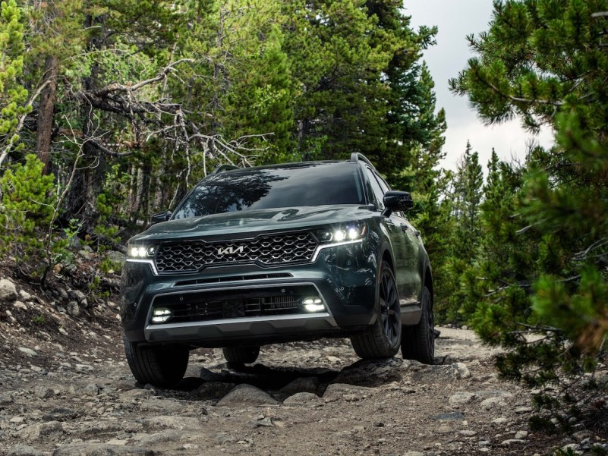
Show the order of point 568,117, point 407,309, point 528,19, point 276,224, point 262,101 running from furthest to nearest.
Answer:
point 262,101
point 407,309
point 276,224
point 528,19
point 568,117

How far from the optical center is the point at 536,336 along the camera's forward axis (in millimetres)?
3764

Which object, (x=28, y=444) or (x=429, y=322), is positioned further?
(x=429, y=322)

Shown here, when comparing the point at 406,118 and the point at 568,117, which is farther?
the point at 406,118

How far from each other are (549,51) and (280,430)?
2.97 m

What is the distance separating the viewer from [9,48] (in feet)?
36.5

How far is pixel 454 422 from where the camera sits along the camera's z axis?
5.08 meters

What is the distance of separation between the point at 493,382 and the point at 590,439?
275cm

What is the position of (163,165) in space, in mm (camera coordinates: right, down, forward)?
(-2946, -1322, 15926)

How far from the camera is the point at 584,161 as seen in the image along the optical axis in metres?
2.50

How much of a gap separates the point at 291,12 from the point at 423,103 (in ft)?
24.1

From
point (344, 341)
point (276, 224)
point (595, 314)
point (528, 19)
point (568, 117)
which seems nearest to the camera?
point (595, 314)

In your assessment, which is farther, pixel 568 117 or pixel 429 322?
pixel 429 322

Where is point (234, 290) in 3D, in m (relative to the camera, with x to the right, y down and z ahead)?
(-0.55, 0.49, 5.95)

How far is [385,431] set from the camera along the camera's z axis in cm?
496

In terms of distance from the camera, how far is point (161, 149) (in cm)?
1610

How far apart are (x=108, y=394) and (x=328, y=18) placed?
2259 cm

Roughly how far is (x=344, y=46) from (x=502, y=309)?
75.6 ft

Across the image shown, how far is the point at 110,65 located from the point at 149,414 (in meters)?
11.7

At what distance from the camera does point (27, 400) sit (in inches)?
250

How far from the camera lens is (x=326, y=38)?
26843 mm

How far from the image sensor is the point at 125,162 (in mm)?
19663

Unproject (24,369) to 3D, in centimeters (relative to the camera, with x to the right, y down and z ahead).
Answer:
(-314, 160, 854)
